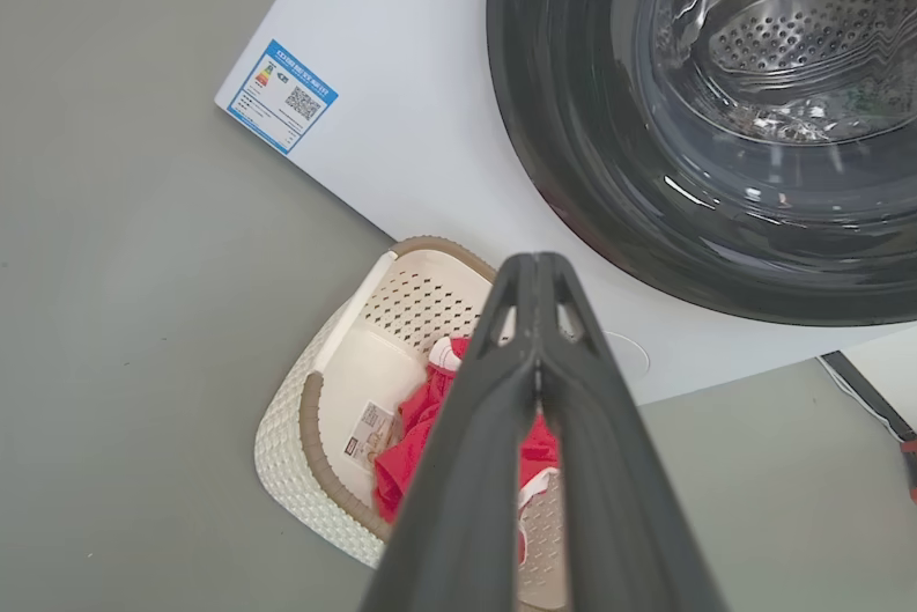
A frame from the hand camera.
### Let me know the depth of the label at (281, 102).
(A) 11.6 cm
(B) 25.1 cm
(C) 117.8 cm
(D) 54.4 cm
D

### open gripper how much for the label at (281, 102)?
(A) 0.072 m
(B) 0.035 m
A

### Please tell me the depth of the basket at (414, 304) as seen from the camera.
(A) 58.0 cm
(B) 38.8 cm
A

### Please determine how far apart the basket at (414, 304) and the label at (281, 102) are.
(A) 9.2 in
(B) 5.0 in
A

